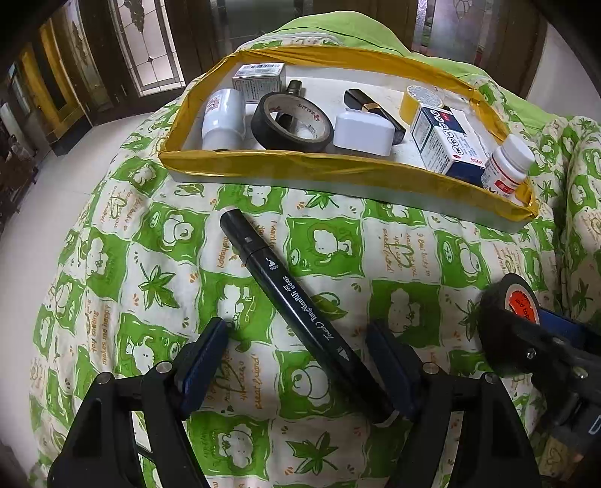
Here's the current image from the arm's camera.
[INFO] pixel (394,95) or pixel (437,148) in front: pixel (437,148)
[INFO] pixel of the tray: (338,169)
[INFO] white block position in the image: (363,131)
